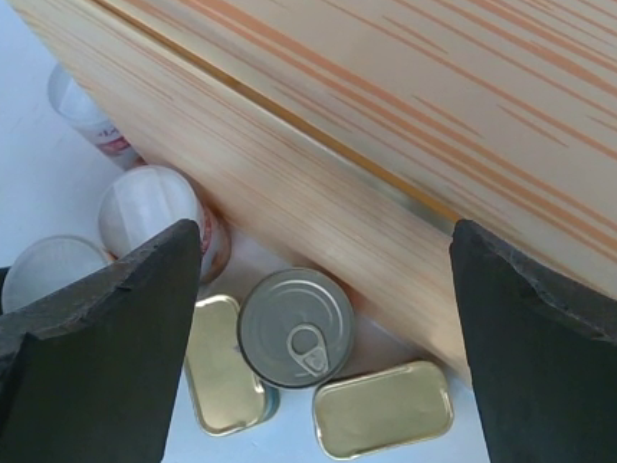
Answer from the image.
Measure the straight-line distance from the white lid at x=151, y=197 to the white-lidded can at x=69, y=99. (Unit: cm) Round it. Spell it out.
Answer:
Ten centimetres
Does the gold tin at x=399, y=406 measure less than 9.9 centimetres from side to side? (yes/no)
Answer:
Yes
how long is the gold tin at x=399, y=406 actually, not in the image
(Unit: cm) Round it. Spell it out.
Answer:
Nine centimetres
